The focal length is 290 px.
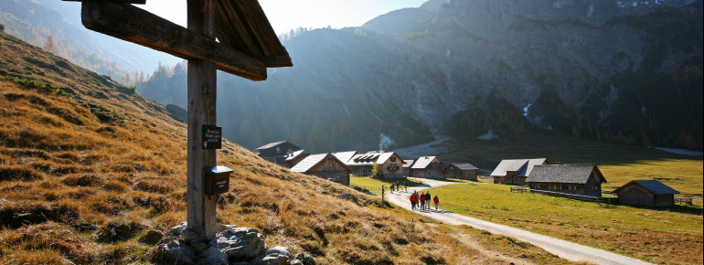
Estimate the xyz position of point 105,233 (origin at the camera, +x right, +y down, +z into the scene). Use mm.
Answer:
(-5554, 2277, 6633)

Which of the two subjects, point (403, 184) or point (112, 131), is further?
point (403, 184)

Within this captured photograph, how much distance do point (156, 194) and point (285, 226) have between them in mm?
4902

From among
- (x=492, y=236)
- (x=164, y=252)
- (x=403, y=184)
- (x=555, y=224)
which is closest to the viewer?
(x=164, y=252)

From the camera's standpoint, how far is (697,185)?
198 feet

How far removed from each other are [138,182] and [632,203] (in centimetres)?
6096

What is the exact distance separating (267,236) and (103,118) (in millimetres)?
23165

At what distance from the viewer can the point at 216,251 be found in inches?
221

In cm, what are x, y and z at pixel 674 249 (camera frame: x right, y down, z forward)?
(2225, 805, 2031)

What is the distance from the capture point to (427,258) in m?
10.5

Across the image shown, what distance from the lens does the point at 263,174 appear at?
79.6 feet

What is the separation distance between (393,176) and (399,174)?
2.04 metres

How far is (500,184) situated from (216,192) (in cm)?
8052

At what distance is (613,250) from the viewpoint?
62.5 feet

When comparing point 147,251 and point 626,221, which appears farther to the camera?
point 626,221

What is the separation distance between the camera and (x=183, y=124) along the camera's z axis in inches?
2502

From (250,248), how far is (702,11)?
8.83m

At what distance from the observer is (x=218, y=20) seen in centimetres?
719

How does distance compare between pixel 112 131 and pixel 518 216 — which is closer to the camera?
pixel 112 131

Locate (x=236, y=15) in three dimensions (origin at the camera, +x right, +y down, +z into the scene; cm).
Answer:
(-288, -290, 732)

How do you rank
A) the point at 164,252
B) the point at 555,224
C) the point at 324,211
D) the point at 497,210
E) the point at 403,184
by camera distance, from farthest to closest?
the point at 403,184 > the point at 497,210 > the point at 555,224 > the point at 324,211 > the point at 164,252

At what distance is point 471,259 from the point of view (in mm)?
11961

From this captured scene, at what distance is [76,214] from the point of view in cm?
737
